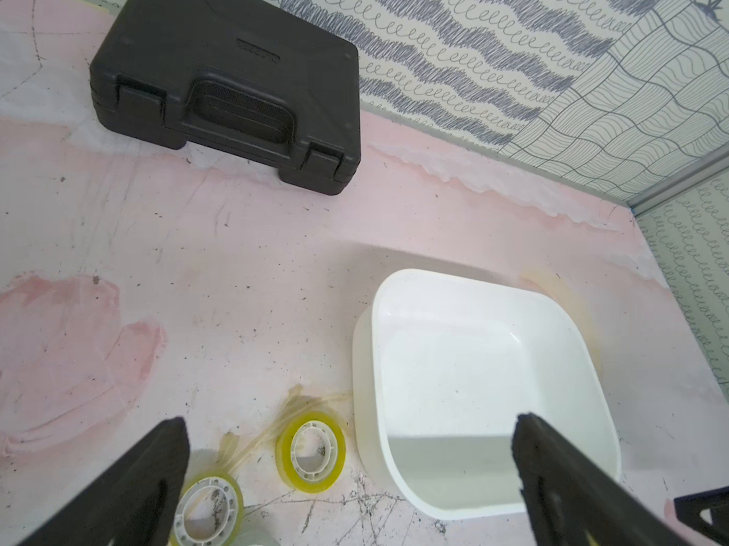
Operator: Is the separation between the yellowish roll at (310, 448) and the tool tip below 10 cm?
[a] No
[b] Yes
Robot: [a] No
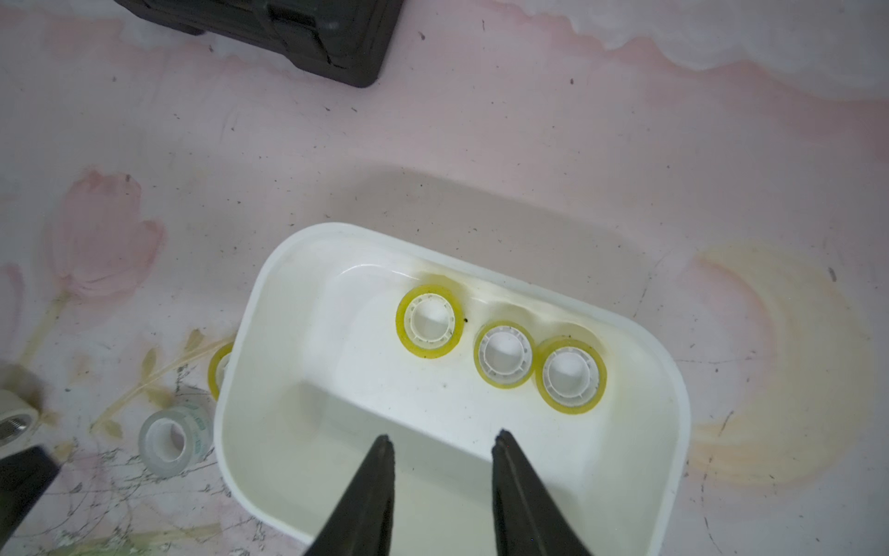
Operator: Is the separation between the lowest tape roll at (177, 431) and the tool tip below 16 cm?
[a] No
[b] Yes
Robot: [a] No
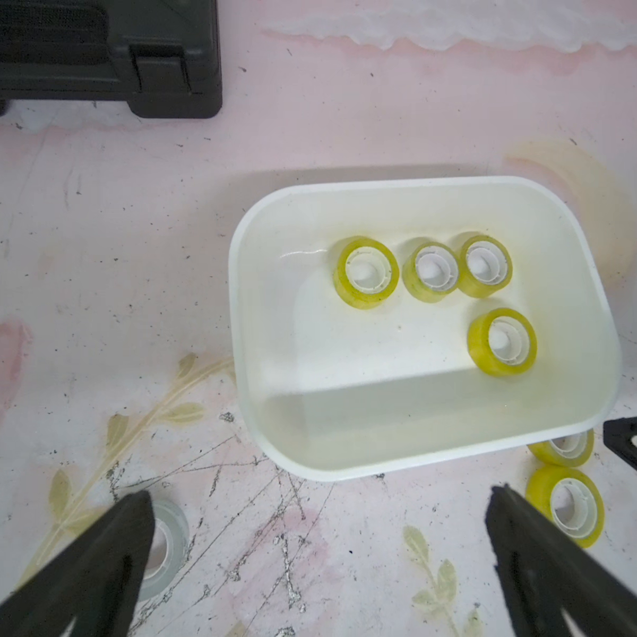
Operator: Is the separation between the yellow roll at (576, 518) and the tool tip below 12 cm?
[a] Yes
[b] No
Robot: [b] No
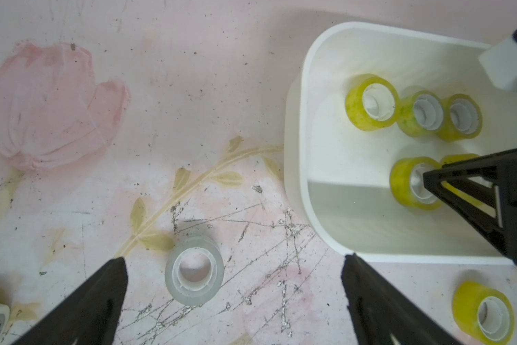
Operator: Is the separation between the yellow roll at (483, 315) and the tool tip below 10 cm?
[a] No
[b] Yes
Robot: [a] No
